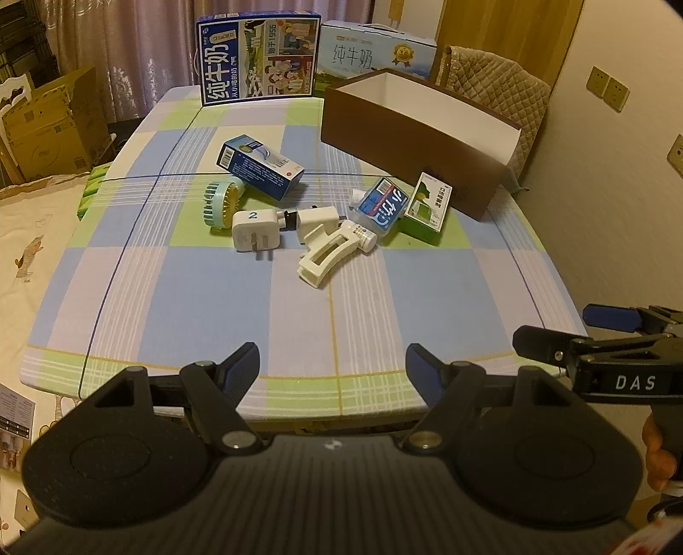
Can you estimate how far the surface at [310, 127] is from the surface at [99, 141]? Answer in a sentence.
The direct distance between the surface at [99, 141] and the surface at [310, 127] works out to 41.8 inches.
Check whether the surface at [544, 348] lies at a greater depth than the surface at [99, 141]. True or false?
False.
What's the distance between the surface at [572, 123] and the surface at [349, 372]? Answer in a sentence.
The real-world distance between the surface at [572, 123] and the surface at [349, 372] is approximately 42.2 inches.
